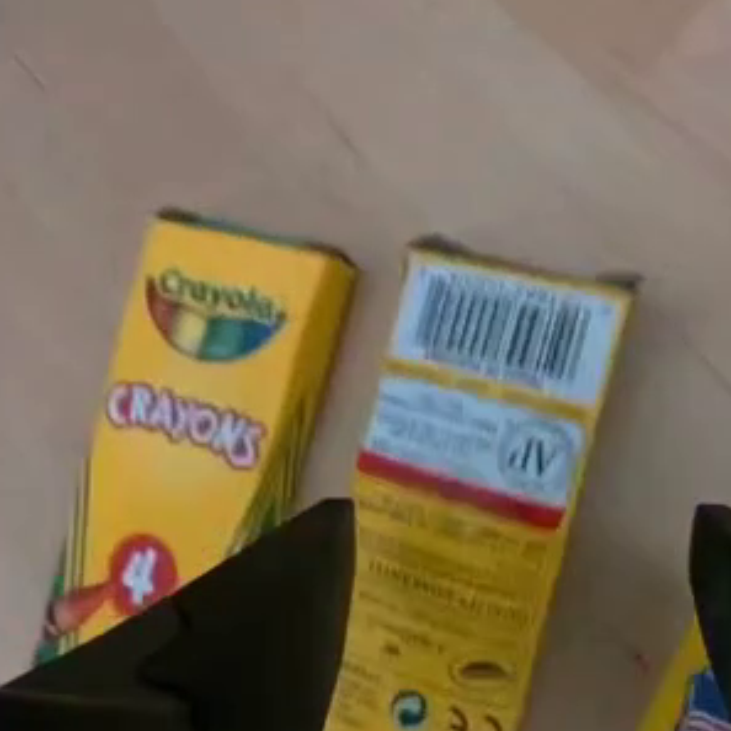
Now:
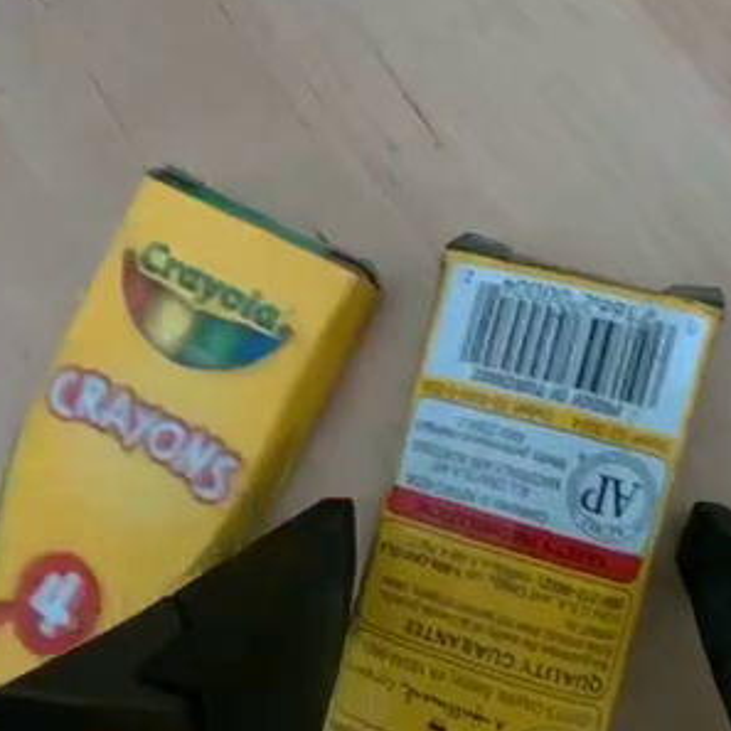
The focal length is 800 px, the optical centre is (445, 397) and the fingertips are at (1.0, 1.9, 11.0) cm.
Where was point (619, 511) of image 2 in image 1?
[541, 468]
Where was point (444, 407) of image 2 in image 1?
[401, 383]
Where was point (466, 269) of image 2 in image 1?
[421, 266]
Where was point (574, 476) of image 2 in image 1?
[504, 439]
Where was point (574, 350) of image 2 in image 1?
[505, 333]
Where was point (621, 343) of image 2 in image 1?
[544, 325]
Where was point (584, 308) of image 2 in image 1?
[514, 296]
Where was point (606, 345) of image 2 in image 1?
[532, 328]
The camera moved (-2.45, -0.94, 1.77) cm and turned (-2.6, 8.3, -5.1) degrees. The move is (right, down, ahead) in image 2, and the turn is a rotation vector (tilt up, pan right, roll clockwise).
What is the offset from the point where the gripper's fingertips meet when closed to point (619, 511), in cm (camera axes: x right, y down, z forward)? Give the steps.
In image 1: (541, 468)
Lens distortion: small
Corrected for the turn = (541, 468) rotated by (2.6, -8.3, 5.1) degrees = (420, 434)
Disparity in x = 420 - 619 = -199 px
Pixels from centre = 420 - 445 = -25 px
Depth = (focal length * move right - pixels from centre * move ahead) / disparity = (800 * (-2.45) - (-25) * 1.77) / (-199) = (-1960 - (-44.25)) / (-199) = -1915.75 / (-199) = 9.6 cm
Right of the camera = (x - centre x) * depth / focal length = (619 - 445) * 9.6 / 800 = 2.1 cm
Down from the camera = (y - centre y) * depth / focal length = (511 - 397) * 9.6 / 800 = 1.4 cm
Offset = (right, down, depth) - fingertips = (2.1, 1.4, 9.6) - (1.0, 1.9, 11.0) = (1.1, -0.5, -1.4) cm
If I closed now, would that point be between the fingertips? yes
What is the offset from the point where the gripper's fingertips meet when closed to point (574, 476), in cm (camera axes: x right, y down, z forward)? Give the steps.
In image 1: (504, 439)
Lens distortion: small
Corrected for the turn = (504, 439) rotated by (2.6, -8.3, 5.1) degrees = (386, 403)
Disparity in x = 386 - 574 = -188 px
Pixels from centre = 386 - 445 = -59 px
Depth = (focal length * move right - pixels from centre * move ahead) / disparity = (800 * (-2.45) - (-59) * 1.77) / (-188) = (-1960 - (-104.43)) / (-188) = -1855.57 / (-188) = 9.9 cm
Right of the camera = (x - centre x) * depth / focal length = (574 - 445) * 9.9 / 800 = 1.6 cm
Down from the camera = (y - centre y) * depth / focal length = (476 - 397) * 9.9 / 800 = 1.0 cm
Offset = (right, down, depth) - fingertips = (1.6, 1.0, 9.9) - (1.0, 1.9, 11.0) = (0.6, -0.9, -1.1) cm
If I closed now, would that point be between the fingertips? maybe
